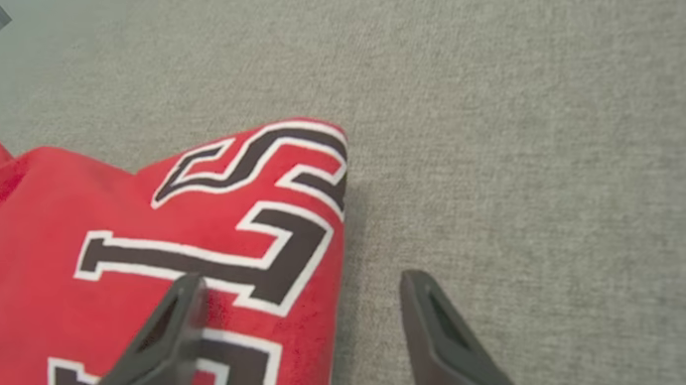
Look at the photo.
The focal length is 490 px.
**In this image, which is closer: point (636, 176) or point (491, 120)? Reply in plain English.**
Point (636, 176), by the look of it.

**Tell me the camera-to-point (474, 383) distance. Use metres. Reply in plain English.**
About 0.077 meters.

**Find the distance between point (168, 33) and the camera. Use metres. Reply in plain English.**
Looks like 0.277 meters.

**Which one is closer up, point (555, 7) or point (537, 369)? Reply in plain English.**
Should be point (537, 369).

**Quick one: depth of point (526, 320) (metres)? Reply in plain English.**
Approximately 0.114 meters.

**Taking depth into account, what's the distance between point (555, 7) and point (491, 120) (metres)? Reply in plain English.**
Around 0.054 meters.

